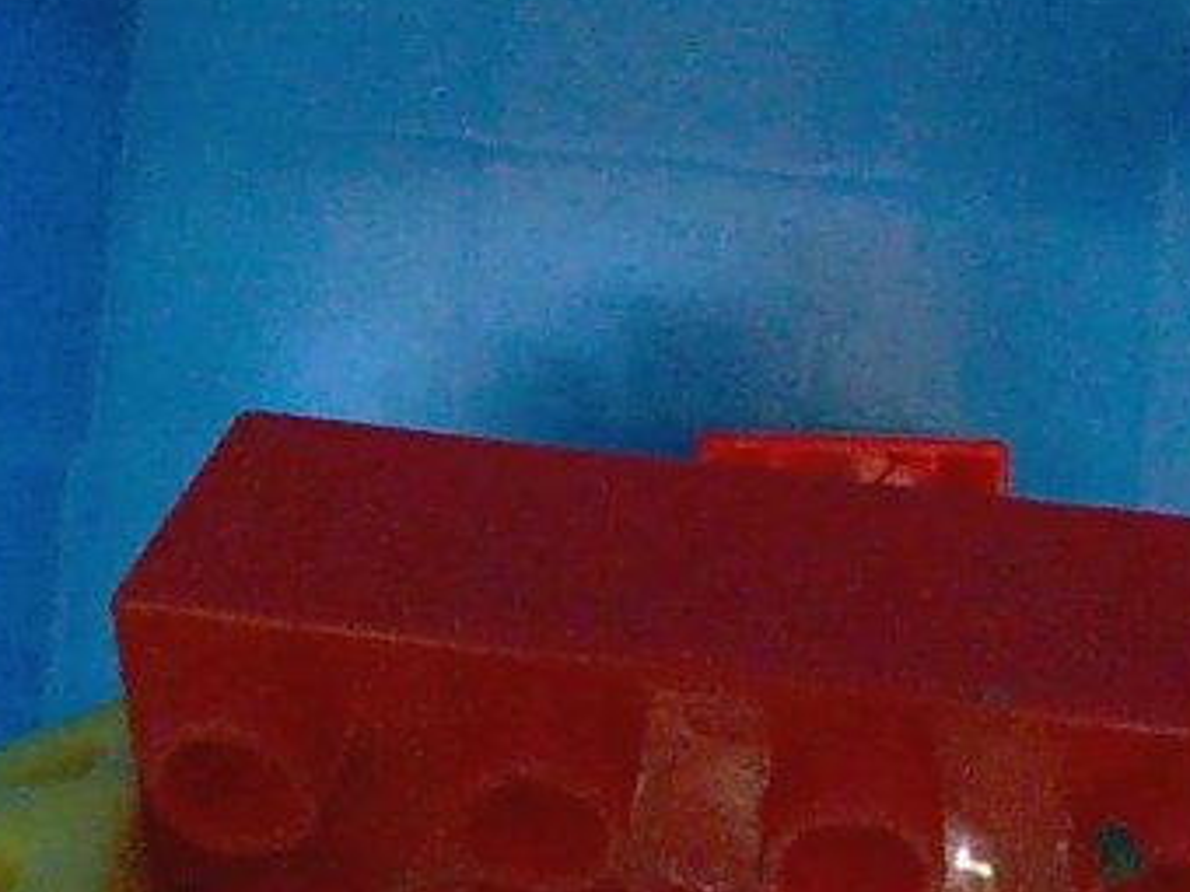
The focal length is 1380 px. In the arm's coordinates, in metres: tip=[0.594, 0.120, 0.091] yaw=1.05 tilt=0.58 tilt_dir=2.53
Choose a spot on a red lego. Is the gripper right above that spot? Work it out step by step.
Red lego: pixel (733, 760)
Spot straight below the gripper: (704, 774)
Offset right in the picture ≈ 0.000 m
Offset up in the picture ≈ 0.007 m
Picture right, in the arm's axes = (cos(yaw), sin(yaw)) = (cos(1.05), sin(1.05)) = (0.498, 0.867)
Picture up, in the arm's axes = (-sin(yaw), cos(yaw)) = (-0.867, 0.498)
Move = offset right * picture right + offset up * picture up = 0.000 * (0.498, 0.867) + 0.007 * (-0.867, 0.498) = (-0.006, 0.003) m
New position = tip + move = (0.594, 0.120) + (-0.006, 0.003) = (0.588, 0.123) m
Length of the move = sqrt((-0.006)^2 + 0.003^2) = 0.007 m
Lined up (within 0.02 m)? 0.007 < 0.02, so yes
